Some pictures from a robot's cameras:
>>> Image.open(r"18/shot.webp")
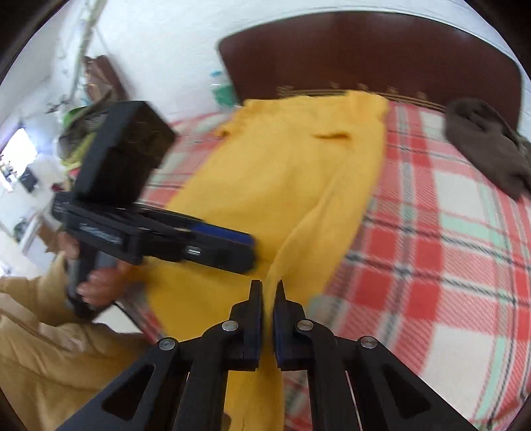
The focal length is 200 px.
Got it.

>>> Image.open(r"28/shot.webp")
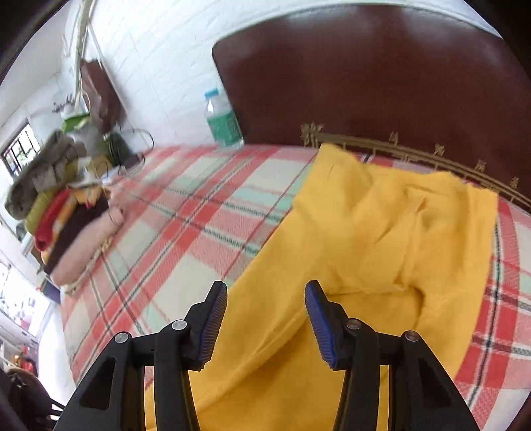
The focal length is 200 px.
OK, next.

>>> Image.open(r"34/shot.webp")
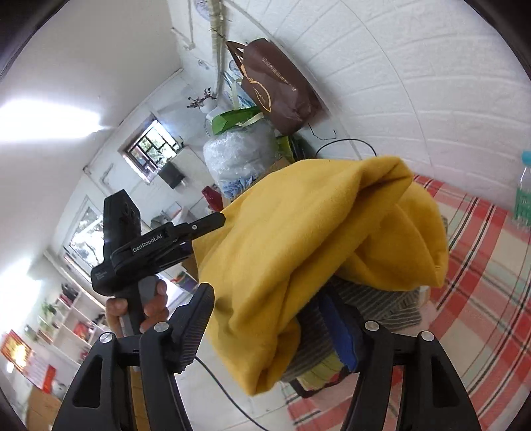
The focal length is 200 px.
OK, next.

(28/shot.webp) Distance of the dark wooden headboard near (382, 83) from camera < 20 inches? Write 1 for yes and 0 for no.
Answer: 1
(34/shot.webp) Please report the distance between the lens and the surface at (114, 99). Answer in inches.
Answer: About 43.5 inches.
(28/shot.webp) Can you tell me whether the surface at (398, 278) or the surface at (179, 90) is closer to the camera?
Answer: The surface at (398, 278).
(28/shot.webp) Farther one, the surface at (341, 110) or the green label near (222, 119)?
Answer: The green label near (222, 119).
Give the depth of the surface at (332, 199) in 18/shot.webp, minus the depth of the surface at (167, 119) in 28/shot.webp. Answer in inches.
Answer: -13.5 inches.
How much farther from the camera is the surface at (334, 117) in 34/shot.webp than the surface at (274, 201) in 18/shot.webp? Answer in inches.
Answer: 12.4 inches.
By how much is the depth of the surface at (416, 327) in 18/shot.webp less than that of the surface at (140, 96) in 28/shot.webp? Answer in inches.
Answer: 15.6 inches.
